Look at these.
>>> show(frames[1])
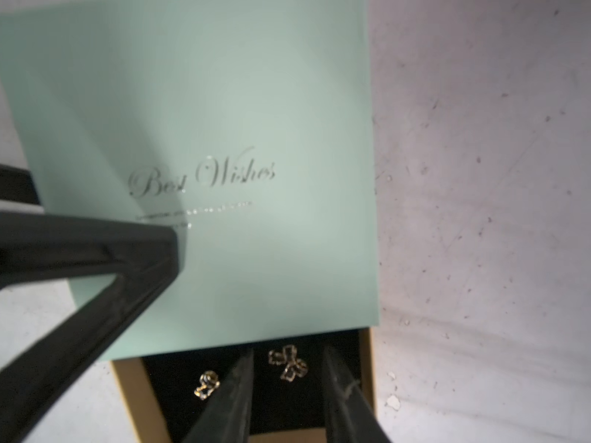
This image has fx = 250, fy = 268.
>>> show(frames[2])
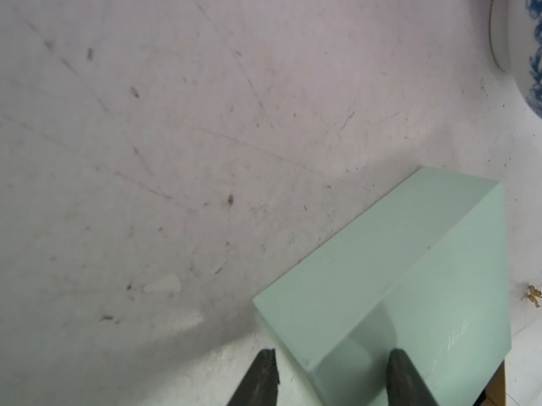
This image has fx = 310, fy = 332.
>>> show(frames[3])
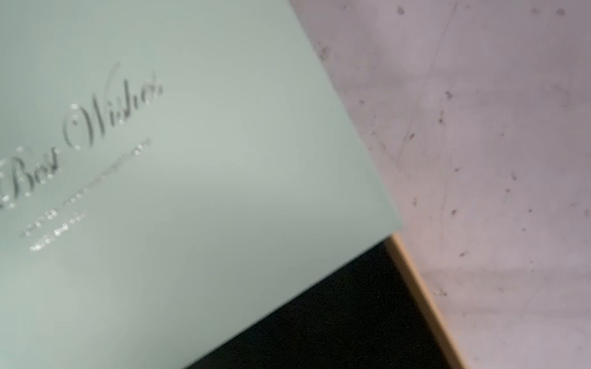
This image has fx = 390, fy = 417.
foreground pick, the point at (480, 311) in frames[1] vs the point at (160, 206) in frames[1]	the point at (160, 206) in frames[1]
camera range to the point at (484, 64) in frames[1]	4 in
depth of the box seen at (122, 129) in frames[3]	3 in
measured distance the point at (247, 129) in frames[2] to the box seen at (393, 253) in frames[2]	2 in
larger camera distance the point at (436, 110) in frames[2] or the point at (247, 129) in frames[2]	the point at (436, 110) in frames[2]
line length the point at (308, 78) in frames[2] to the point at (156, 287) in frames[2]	3 in
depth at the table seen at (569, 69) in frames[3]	5 in
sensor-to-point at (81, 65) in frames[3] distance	3 in
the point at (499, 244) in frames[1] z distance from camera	4 in
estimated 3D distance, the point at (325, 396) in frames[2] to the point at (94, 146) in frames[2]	3 in
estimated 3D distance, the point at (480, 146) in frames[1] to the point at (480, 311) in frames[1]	3 in
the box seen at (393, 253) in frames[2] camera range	4 in
